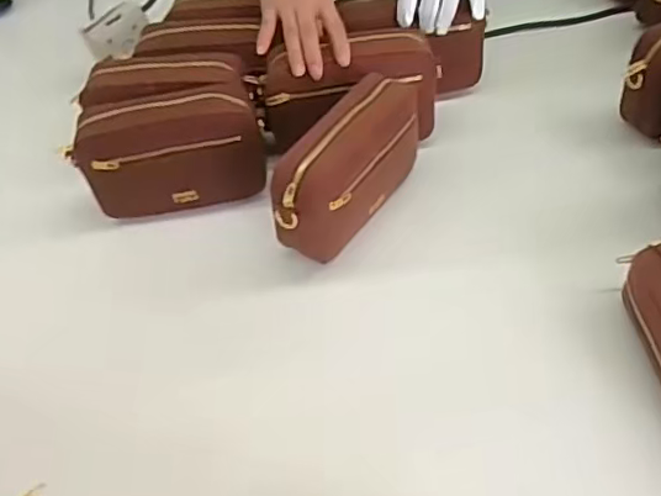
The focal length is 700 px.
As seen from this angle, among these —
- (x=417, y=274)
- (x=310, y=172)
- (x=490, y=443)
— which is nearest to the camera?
(x=310, y=172)

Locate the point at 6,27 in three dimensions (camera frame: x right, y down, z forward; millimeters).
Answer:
(-494, -336, 1061)

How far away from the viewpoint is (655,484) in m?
0.585

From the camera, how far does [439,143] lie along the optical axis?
0.807 meters

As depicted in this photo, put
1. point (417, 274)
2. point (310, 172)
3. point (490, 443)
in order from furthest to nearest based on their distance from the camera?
point (417, 274)
point (490, 443)
point (310, 172)

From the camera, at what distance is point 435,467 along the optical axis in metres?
0.709

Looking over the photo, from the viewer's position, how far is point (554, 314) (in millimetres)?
698

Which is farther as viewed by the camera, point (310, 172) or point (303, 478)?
point (303, 478)

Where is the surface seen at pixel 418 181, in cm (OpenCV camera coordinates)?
(10.1, -7.6, 79.9)

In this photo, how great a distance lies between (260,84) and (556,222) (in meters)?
0.349

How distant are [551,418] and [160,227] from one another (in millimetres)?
460

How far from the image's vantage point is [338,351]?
2.575ft

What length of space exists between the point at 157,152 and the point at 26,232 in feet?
0.558

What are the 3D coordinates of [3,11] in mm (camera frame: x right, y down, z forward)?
(-518, -374, 1101)

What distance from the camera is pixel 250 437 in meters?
0.757

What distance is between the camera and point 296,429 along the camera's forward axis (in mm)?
763

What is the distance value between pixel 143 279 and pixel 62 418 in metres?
0.166

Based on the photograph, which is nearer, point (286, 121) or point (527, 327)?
point (527, 327)

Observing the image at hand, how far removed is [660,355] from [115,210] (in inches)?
21.31

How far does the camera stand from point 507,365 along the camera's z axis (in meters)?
0.716

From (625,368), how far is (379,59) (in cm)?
39.4

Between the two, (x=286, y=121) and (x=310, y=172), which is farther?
(x=286, y=121)

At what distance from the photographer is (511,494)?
0.659 meters
